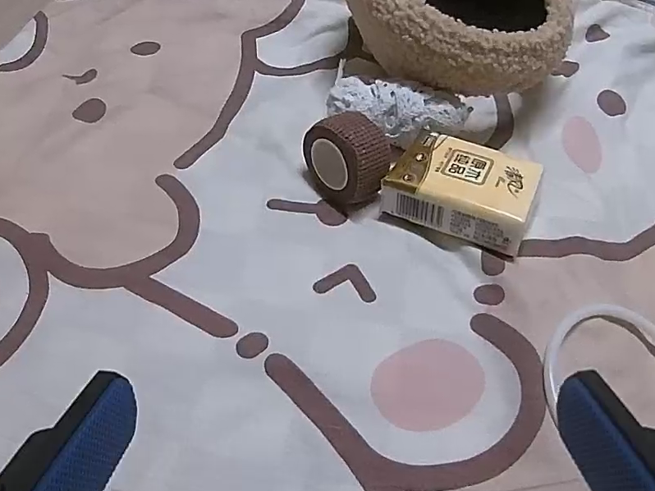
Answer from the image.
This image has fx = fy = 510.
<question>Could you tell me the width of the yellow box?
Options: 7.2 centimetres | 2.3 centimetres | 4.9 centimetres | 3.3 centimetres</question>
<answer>7.2 centimetres</answer>
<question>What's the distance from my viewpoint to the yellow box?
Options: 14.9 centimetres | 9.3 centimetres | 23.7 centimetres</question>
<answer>23.7 centimetres</answer>
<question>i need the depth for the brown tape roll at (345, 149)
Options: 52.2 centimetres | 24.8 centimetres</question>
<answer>24.8 centimetres</answer>
